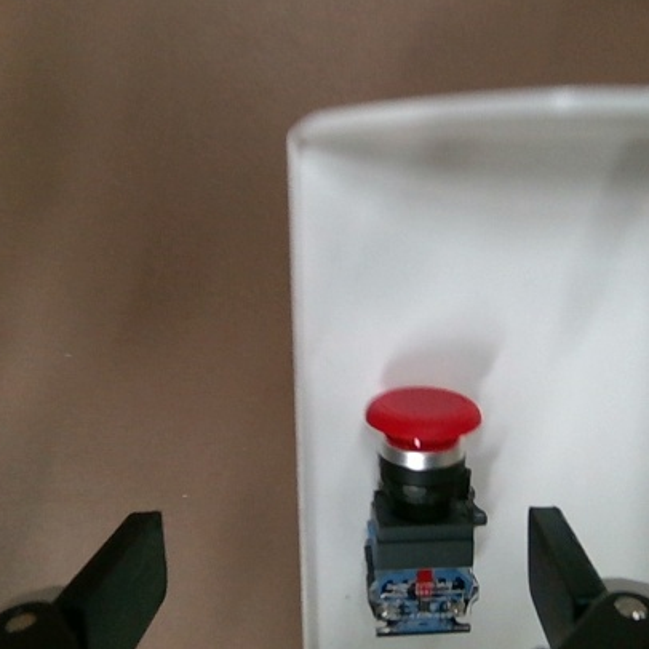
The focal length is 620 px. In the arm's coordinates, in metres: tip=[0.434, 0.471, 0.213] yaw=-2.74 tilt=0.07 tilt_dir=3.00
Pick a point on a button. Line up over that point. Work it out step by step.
Button: at (424, 502)
Spot straight below the gripper: (345, 420)
Error right in the picture ≈ 0.028 m
Error up in the picture ≈ -0.026 m
Picture right, in the arm's axes = (cos(yaw), sin(yaw)) = (cos(-2.74), sin(-2.74)) = (-0.920, -0.391)
Picture up, in the arm's axes = (-sin(yaw), cos(yaw)) = (0.391, -0.920)
Move = error right × picture right + error up × picture up = 0.028 × (-0.920, -0.391) + (-0.026) × (0.391, -0.920) = (-0.036, 0.013) m
Goal = tip + move = (0.434, 0.471) + (-0.036, 0.013) = (0.398, 0.484) m
Distance to move = √((-0.036)² + 0.013²) = 0.038 m
Lined up before moving (within 0.02 m)? 0.038 ≥ 0.02, so no
